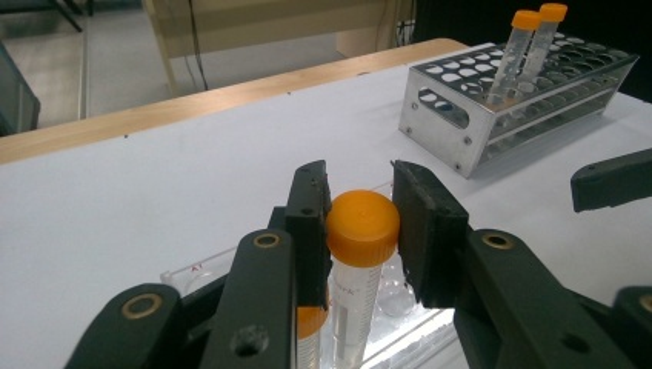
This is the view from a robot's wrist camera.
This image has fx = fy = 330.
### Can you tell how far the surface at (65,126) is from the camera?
roughly 0.413 m

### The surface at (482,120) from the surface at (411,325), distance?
roughly 0.179 m

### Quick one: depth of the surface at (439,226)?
roughly 0.075 m

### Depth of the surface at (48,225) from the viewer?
roughly 0.268 m

